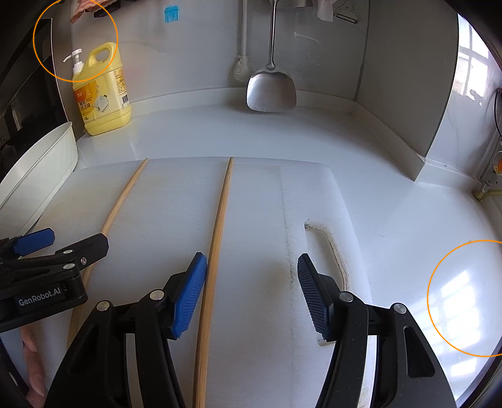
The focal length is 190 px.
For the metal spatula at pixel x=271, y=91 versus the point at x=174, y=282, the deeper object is the metal spatula at pixel x=271, y=91.
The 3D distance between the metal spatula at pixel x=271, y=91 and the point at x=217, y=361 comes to 39 cm.
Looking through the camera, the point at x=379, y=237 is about 16 cm away.
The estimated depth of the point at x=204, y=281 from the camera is 11 cm.
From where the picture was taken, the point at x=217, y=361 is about 9 cm away.
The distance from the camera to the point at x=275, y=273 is 13 cm.
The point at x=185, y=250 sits 13 cm from the camera.
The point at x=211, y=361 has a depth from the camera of 9 cm.
